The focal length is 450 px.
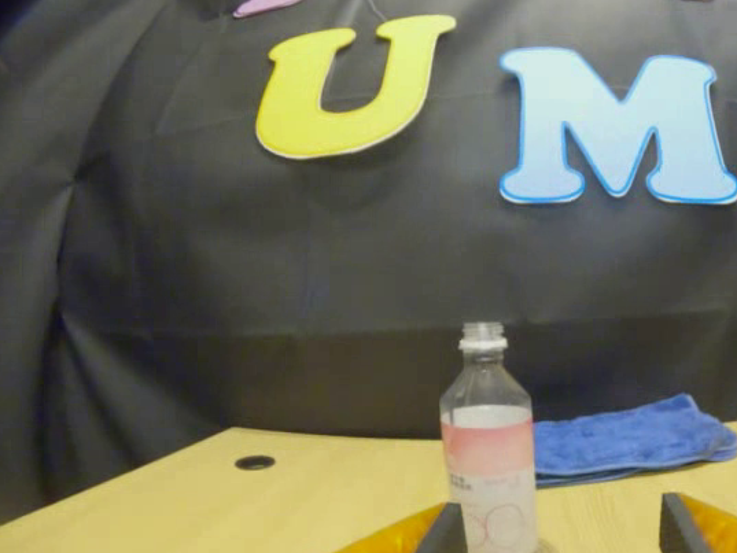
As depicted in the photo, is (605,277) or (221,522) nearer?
(221,522)

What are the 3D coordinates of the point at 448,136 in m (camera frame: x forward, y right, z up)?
(0.650, 0.108, 0.248)

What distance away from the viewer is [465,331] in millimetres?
288

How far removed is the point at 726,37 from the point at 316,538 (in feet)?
3.665

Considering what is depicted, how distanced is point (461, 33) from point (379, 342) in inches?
24.20

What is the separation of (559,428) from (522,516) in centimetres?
32.3

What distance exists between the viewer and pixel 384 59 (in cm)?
70.5

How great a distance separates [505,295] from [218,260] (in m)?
0.485

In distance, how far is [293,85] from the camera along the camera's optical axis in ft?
2.444

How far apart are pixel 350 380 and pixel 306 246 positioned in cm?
24.2

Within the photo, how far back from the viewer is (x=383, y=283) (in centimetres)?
65.1

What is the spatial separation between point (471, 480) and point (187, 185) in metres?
0.750

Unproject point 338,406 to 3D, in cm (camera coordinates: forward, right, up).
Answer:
(67.2, -5.8, -22.7)

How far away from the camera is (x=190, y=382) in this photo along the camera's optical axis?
0.755 m

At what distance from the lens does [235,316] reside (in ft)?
2.367

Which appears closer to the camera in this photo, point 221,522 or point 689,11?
point 221,522

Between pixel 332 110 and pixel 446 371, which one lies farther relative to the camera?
pixel 332 110

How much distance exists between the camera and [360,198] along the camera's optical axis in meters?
0.676

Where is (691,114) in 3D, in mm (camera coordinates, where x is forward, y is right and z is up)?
(537, 493, 332)

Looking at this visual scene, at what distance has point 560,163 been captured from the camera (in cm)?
59.1

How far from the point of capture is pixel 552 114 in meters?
0.604
